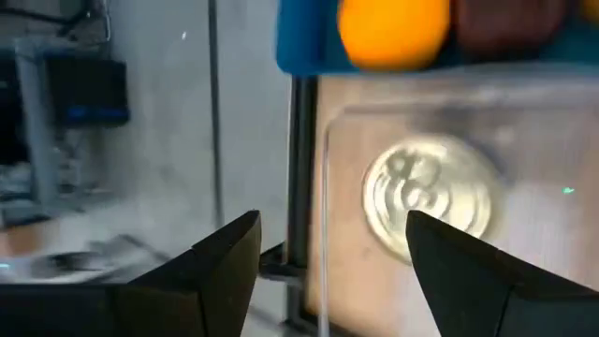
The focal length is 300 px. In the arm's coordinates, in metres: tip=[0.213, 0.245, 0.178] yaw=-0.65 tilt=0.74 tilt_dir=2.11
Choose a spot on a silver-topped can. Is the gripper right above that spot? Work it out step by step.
Silver-topped can: pixel (430, 196)
Going straight down, the gripper lands at: (449, 179)
Gap right in the picture ≈ -0.013 m
Gap up in the picture ≈ -0.013 m
Picture right, in the arm's axes = (cos(yaw), sin(yaw)) = (cos(-0.65), sin(-0.65)) = (0.796, -0.605)
Picture up, in the arm's axes = (-sin(yaw), cos(yaw)) = (0.605, 0.796)
Move = gap right * picture right + gap up * picture up = -0.013 * (0.796, -0.605) + (-0.013) * (0.605, 0.796) = (-0.018, -0.002) m
New position = tip + move = (0.213, 0.245) + (-0.018, -0.002) = (0.195, 0.243) m
Length of the move = sqrt((-0.018)^2 + (-0.002)^2) = 0.018 m
Lined up (within 0.02 m)? 0.018 < 0.02, so yes
